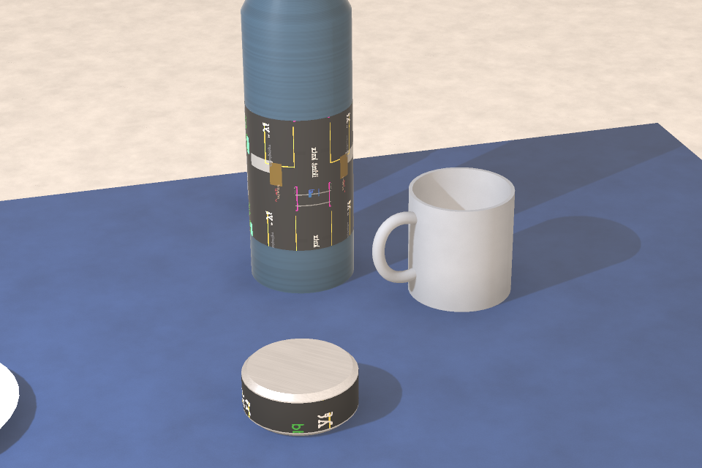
<question>How much more distant from the viewpoint is the point at (586, 11) than the can seen at (300, 387), in m? Answer in a sentence.</question>
<answer>It's 2.86 metres deeper.</answer>
<question>How much more distant from the viewpoint is the point at (112, 75) than the mug seen at (455, 241), in m? Answer in a sentence.</question>
<answer>It's 2.34 metres deeper.</answer>
<question>Could you check which is nearer to the camera, the point at (401, 192) or the point at (526, 25)? Answer in a sentence.</question>
<answer>The point at (401, 192) is the nearer one.</answer>
<question>Distance, the can seen at (300, 387) to the mug seen at (455, 241), in m? Tell me briefly.</question>
<answer>Straight line: 0.21 metres.</answer>
<question>Camera-to-point at (295, 145) range, in m? Answer in a sentence.</question>
<answer>The camera is 1.23 metres from the point at (295, 145).</answer>
<question>In the actual world, the point at (586, 11) is how far from the point at (526, 25), in m? Tell me briefly.</question>
<answer>Close to 0.19 metres.</answer>
<question>Let me know whether the point at (423, 251) is farther from the camera than 0.8 metres.</question>
<answer>Yes</answer>
<question>Looking at this photo, what's the depth of the point at (349, 184), in m? Tell me briefly.</question>
<answer>About 1.27 metres from the camera.</answer>
